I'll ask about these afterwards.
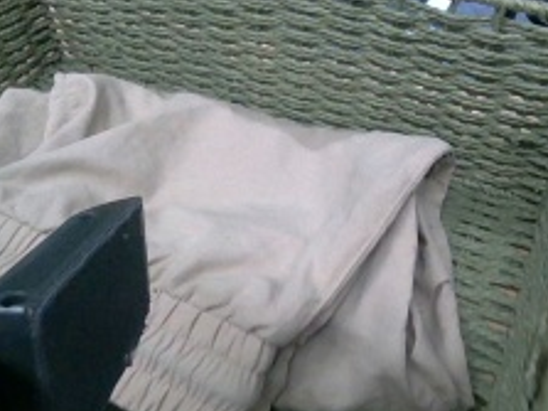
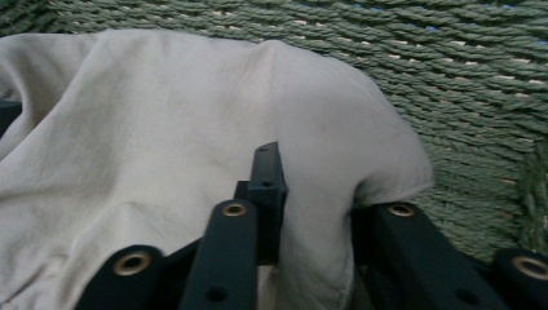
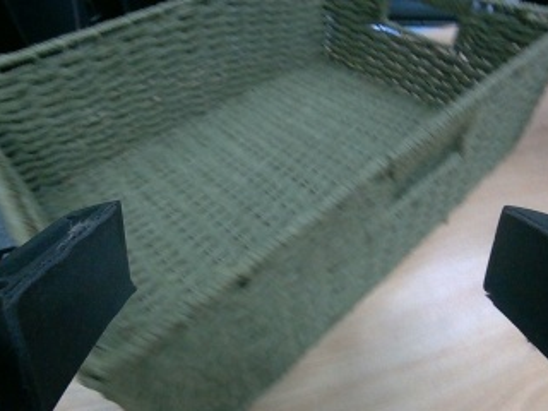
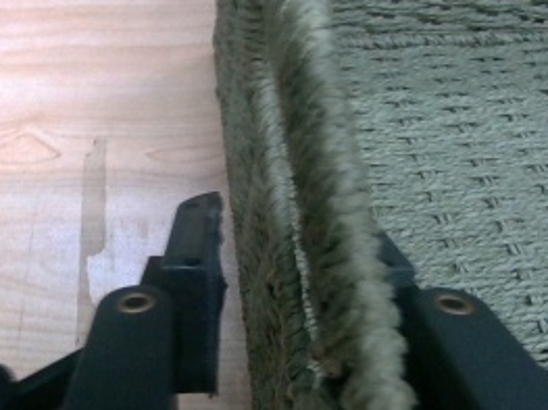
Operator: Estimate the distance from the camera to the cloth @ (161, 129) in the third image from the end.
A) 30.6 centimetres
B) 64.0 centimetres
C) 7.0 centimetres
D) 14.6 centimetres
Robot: D)
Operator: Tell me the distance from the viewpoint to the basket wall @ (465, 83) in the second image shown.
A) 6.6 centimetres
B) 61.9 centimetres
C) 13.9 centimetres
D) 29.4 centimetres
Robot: C)
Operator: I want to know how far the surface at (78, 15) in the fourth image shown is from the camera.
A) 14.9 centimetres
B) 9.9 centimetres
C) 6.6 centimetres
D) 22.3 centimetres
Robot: D)
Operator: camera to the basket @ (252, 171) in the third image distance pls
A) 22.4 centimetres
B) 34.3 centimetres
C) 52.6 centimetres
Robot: B)
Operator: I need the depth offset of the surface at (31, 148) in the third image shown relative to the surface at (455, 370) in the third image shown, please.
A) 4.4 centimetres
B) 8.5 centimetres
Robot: B)
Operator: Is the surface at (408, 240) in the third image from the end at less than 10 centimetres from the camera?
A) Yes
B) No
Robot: A)
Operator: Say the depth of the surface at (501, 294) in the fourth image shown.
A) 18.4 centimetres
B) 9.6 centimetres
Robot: A)
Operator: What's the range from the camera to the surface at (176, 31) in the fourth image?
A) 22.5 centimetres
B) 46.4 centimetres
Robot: A)
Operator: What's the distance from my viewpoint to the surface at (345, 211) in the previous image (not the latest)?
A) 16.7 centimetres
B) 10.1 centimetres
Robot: A)
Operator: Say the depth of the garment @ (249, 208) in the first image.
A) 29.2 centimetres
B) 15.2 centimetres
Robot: A)
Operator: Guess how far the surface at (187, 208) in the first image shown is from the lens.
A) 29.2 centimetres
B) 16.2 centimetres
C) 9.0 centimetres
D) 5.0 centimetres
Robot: A)
